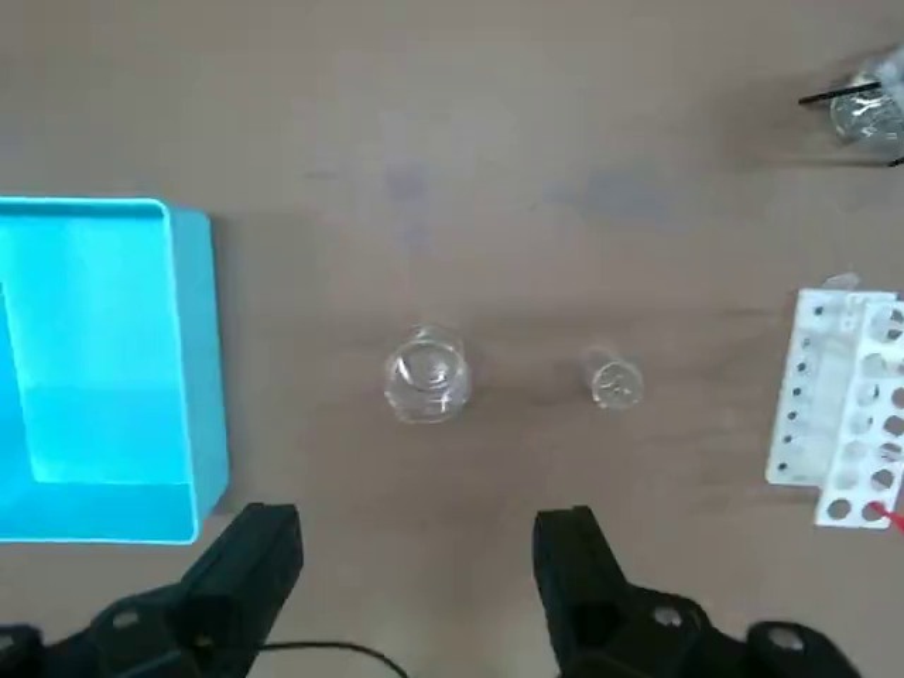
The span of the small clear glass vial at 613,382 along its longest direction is 3.1 inches.
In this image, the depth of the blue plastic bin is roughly 23.7 inches.
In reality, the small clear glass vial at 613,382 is 2.1 inches wide.
